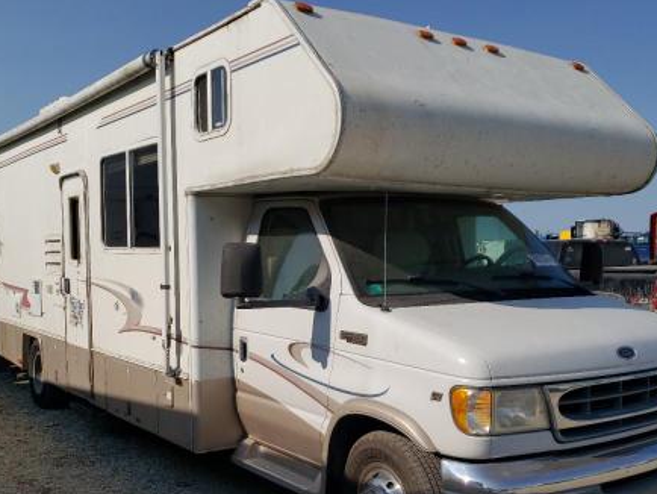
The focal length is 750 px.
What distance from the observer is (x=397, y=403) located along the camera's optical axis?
12.7ft

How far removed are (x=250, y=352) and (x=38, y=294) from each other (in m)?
3.91

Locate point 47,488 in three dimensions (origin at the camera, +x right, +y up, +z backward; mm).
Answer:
(-2125, -1826, -5577)

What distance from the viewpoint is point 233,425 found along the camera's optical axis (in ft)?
17.3

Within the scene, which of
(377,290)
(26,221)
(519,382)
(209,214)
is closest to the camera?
(519,382)

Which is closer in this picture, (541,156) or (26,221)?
(541,156)

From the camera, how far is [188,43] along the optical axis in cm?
524

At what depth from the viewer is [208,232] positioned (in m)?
5.23

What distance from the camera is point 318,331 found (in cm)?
445

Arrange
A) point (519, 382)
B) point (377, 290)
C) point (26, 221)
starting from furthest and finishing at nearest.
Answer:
1. point (26, 221)
2. point (377, 290)
3. point (519, 382)

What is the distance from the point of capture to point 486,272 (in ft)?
15.7

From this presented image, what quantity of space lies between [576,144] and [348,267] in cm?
169

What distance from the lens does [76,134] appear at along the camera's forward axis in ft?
22.9

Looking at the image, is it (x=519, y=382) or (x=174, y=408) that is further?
(x=174, y=408)

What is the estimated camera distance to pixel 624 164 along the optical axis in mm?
5093

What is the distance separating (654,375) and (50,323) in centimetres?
591

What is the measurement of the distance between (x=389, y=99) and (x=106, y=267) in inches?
135

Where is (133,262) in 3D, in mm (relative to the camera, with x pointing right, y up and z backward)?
(-1553, -129, -5981)

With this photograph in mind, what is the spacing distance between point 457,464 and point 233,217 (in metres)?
2.51

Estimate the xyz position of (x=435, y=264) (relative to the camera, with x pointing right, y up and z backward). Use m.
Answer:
(0.66, -0.11, -4.64)

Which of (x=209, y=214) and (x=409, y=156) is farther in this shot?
(x=209, y=214)

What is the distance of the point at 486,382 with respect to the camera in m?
3.48

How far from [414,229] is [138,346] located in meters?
2.52
